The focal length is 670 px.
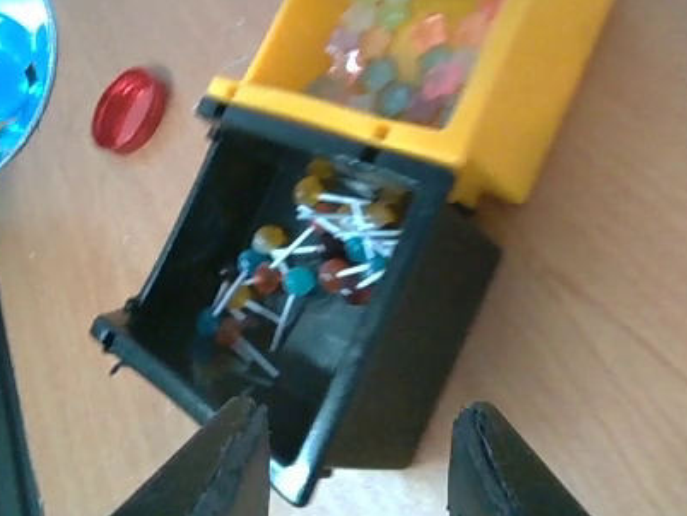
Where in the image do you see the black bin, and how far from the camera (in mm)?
(402,340), 245 mm

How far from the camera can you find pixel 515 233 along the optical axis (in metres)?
0.284

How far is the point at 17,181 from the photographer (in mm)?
548

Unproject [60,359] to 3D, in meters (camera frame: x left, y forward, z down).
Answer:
(0.183, 0.443, 0.065)

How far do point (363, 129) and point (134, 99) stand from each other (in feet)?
0.943

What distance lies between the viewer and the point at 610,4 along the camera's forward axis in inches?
11.21

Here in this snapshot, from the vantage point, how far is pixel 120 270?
1.425 feet

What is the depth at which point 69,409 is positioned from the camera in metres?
0.424

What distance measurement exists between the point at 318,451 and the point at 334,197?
150mm

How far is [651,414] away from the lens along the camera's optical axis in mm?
236

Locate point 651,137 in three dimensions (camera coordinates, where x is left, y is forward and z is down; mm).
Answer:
(-123, 260, -48)

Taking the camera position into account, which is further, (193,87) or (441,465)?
(193,87)

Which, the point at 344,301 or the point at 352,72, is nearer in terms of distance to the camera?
the point at 344,301

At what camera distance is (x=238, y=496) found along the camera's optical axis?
0.244ft

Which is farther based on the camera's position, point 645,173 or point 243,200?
point 243,200

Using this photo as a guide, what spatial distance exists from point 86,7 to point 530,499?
0.610m

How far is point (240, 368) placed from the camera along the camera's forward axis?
335 millimetres

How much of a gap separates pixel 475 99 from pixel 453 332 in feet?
0.319
